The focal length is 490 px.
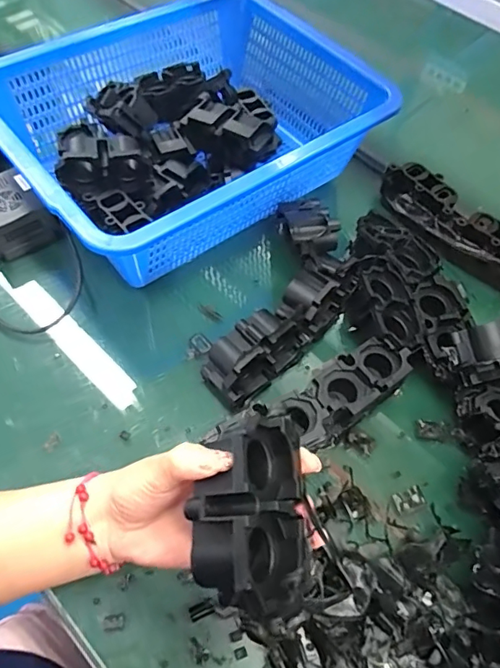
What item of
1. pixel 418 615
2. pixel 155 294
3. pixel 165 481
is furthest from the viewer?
pixel 155 294

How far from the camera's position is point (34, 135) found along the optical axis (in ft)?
1.957

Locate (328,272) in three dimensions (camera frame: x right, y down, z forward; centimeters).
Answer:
(8.1, -6.2, 50.1)

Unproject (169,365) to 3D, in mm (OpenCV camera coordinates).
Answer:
(-100, 39, 605)

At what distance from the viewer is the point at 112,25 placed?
584 millimetres

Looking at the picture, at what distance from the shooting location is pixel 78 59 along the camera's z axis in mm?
580

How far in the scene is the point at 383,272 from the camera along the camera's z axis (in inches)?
20.19

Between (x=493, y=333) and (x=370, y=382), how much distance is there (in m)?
0.113

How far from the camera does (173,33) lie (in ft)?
2.082

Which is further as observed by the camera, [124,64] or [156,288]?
[124,64]

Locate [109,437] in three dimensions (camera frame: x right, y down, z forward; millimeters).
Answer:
(-128, 94, 448)

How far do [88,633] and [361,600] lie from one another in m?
0.206

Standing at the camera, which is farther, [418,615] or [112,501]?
[418,615]

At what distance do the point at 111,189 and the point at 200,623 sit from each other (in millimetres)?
429

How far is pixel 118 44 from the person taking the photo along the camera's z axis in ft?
1.972

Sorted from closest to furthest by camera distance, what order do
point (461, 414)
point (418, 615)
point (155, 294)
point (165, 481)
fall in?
point (165, 481)
point (418, 615)
point (461, 414)
point (155, 294)

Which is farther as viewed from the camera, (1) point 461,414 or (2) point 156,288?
(2) point 156,288

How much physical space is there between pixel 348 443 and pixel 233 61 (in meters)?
0.562

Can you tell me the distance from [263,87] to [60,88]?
271 mm

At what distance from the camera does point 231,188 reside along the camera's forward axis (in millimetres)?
453

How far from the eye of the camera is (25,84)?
1.841 ft

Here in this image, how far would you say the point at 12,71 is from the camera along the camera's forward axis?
0.543 m

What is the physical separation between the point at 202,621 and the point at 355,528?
0.474 feet
